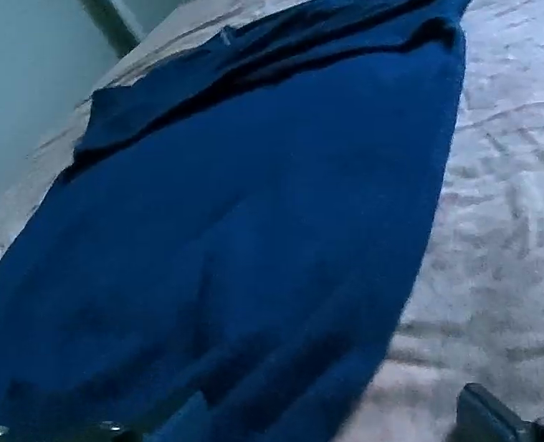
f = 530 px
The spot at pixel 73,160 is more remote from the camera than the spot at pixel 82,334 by 31 centimetres.
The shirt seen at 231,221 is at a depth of 29 centimetres.
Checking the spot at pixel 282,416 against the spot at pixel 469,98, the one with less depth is the spot at pixel 282,416.
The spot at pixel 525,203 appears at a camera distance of 19 centimetres.
